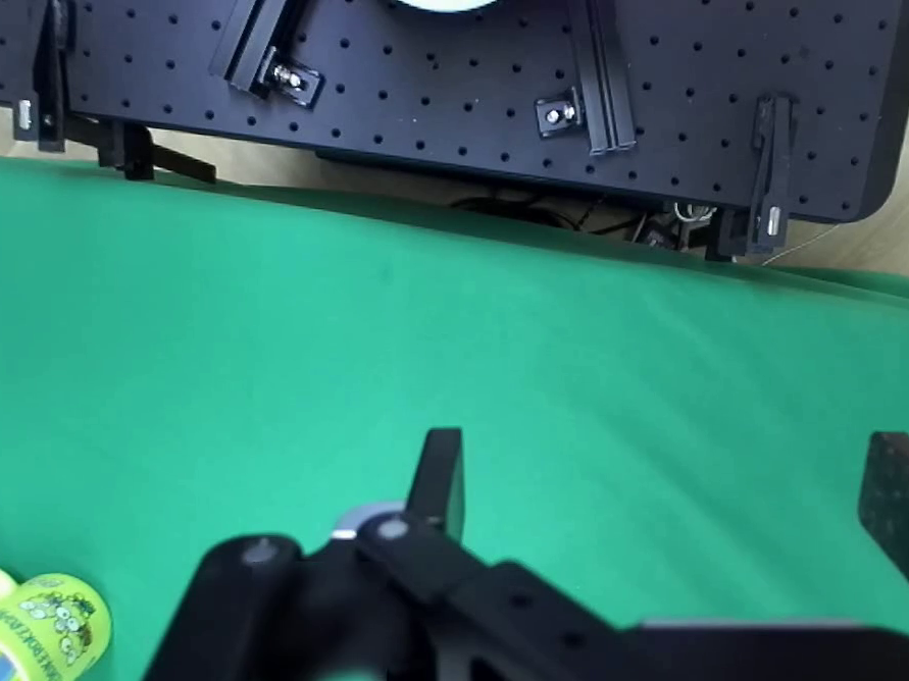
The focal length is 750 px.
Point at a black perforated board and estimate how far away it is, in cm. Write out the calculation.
Position in the image: (436, 77)
Opposite edges: (72, 110), (907, 110)
Size in pixels = 907 - 72 = 835 px
Actual size ~ 58.8 cm
Depth = focal length * actual size / size in pixels = 750 * 58.8 / 835 = 52.8 cm
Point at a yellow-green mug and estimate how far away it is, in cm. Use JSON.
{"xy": [41, 625], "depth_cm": 53.3}
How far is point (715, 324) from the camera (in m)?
0.544
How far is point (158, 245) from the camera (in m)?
0.551
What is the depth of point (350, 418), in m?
0.565
